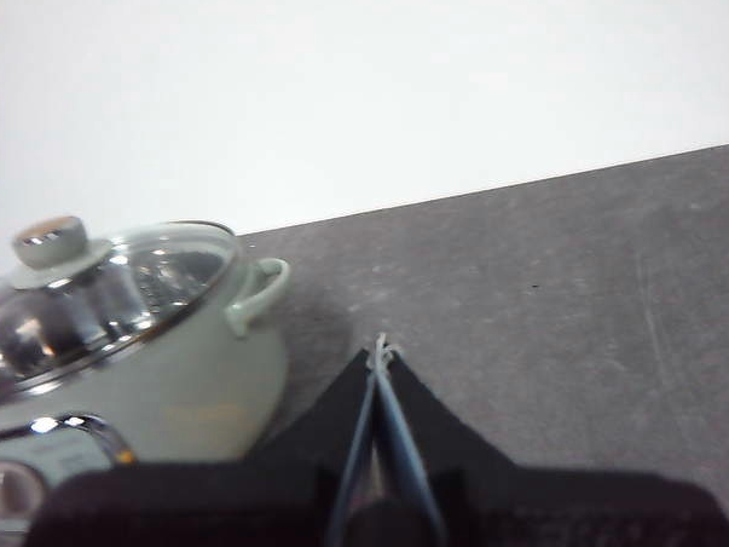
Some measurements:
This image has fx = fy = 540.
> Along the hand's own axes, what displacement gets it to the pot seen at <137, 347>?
left: 0.142 meters / down: 0.093 meters / forward: 0.162 meters
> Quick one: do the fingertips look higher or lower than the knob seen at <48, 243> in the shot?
lower
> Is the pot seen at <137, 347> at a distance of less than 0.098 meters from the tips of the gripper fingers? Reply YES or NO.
NO
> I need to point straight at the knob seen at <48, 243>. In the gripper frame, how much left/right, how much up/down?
left: 0.220 meters / down: 0.052 meters
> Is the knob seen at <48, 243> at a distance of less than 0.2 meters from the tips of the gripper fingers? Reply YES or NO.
NO
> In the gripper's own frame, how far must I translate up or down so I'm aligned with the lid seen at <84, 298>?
down: 0.112 meters
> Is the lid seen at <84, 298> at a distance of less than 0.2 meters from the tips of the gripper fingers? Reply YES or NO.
NO
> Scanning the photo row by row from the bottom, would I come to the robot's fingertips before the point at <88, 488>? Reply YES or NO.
NO
